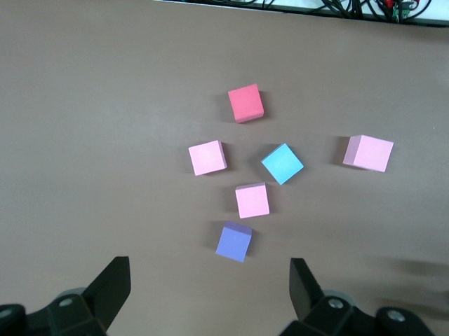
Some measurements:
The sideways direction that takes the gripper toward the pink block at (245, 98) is right.
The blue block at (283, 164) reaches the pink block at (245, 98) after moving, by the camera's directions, 0.075 m to the left, 0.132 m up and 0.001 m back.
